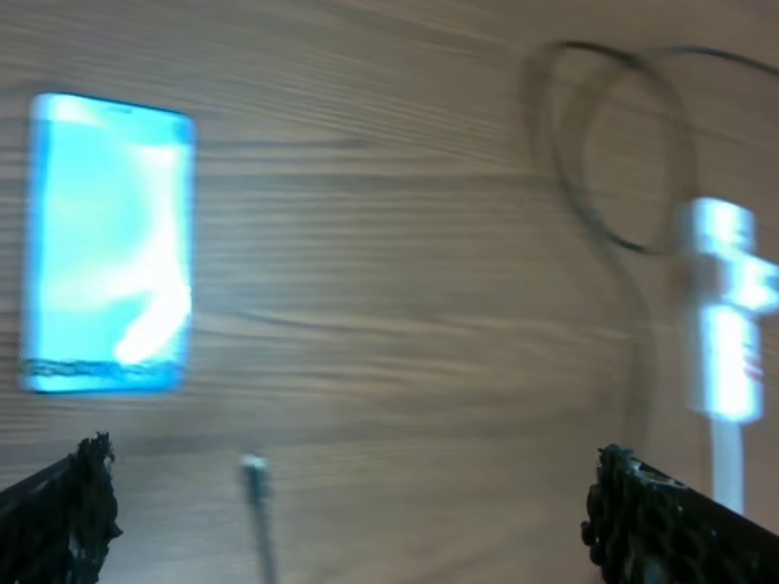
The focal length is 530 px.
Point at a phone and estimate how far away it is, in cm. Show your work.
Pixel: (107, 253)
Endpoints: (104, 390), (113, 103)
Apparent size = √((113 − 104)² + (390 − 103)²) = 287 px
Actual size ≈ 15.6 cm
Depth = focal length × actual size ÷ apparent size = 530 × 15.6 ÷ 287 = 28.8 cm
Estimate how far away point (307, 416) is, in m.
0.33
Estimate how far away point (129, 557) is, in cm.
28.5
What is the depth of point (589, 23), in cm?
47.5
